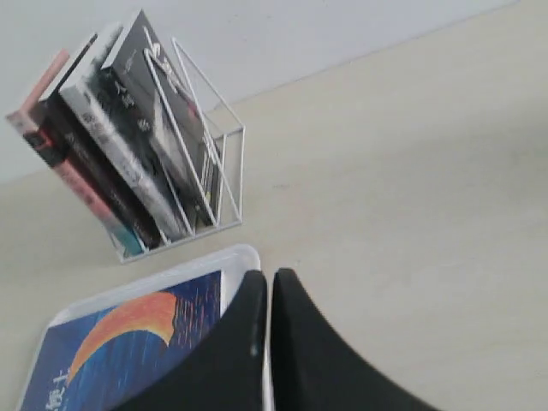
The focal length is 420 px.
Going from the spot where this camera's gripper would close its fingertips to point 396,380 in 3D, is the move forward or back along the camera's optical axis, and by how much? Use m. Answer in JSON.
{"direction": "forward", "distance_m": 0.178}

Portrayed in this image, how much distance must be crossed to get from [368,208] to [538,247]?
5.70 inches

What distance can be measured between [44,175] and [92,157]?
444 mm

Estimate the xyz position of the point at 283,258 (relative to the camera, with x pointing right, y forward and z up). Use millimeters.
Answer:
(11, 418, -70)

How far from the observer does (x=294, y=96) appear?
24.88 inches

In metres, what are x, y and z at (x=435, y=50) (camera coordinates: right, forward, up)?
(0.217, 0.567, 0.182)

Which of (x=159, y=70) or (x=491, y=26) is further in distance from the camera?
(x=491, y=26)

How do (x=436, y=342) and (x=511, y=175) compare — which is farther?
(x=511, y=175)

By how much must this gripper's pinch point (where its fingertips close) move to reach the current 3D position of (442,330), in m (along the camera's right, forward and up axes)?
(0.124, 0.189, -0.072)

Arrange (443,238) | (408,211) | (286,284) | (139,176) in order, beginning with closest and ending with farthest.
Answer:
(286,284) < (443,238) < (408,211) < (139,176)

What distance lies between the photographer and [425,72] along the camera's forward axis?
1.779ft

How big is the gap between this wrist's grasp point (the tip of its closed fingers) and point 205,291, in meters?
0.306

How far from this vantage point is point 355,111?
1.780 feet

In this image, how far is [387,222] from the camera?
398 mm

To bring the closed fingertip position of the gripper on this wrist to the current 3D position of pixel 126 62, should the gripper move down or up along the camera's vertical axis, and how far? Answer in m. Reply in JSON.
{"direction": "up", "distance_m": 0.147}

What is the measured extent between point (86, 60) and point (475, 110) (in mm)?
401

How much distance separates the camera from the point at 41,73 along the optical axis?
442 mm

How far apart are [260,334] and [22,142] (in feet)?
2.710

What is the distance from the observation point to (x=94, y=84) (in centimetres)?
39.6

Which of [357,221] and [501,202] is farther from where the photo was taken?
[357,221]

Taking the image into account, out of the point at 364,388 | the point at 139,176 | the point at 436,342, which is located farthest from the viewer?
the point at 139,176

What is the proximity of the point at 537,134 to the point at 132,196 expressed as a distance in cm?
41.3

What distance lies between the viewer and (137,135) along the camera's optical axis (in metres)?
0.444

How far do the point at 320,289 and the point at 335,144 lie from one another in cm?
20.1

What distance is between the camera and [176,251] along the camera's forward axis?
492 mm

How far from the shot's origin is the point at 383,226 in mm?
396

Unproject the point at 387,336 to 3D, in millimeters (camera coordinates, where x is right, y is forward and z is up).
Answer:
(87, 322, -113)
